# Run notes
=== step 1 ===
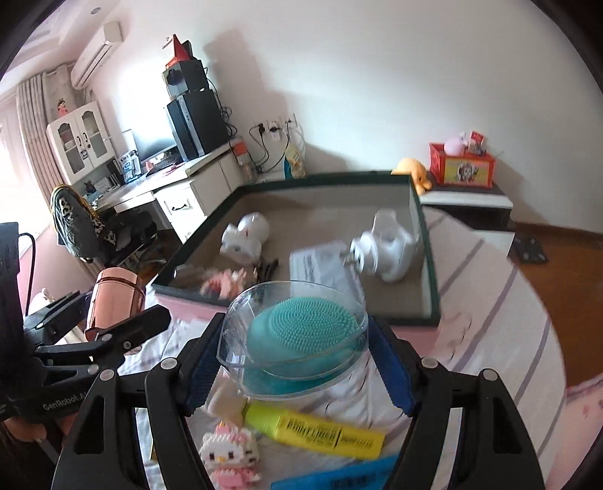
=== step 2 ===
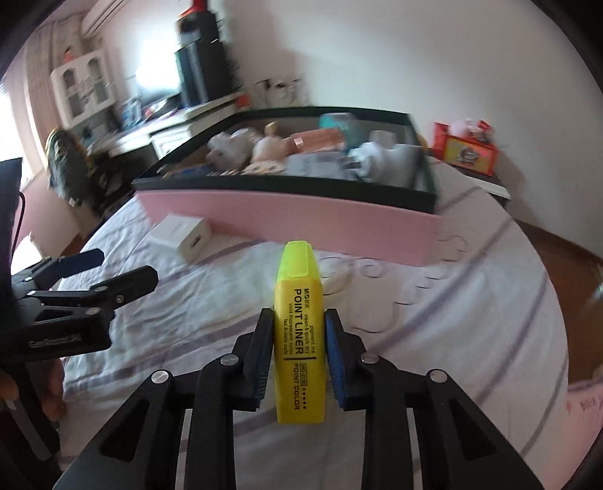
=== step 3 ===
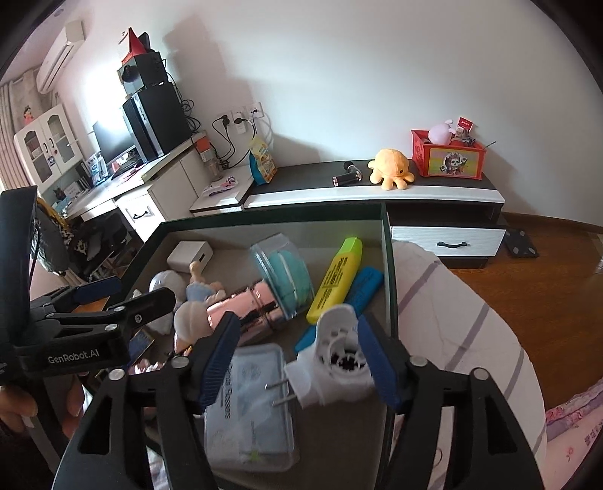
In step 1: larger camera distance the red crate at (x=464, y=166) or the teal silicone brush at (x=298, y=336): the red crate
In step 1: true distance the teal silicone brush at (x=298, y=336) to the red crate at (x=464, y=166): 47.1 inches
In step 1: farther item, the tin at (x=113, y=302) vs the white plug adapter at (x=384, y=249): the white plug adapter
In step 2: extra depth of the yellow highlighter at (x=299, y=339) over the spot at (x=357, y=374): 1.2 inches
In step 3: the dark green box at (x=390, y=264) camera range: 6.3 inches
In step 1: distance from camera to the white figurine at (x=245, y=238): 10.9 inches
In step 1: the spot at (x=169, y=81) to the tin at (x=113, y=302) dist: 52.6 inches
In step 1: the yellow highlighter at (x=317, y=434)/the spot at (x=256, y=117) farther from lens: the spot at (x=256, y=117)
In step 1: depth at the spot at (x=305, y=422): 5.3 inches
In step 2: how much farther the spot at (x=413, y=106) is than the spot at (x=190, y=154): 26.0 inches
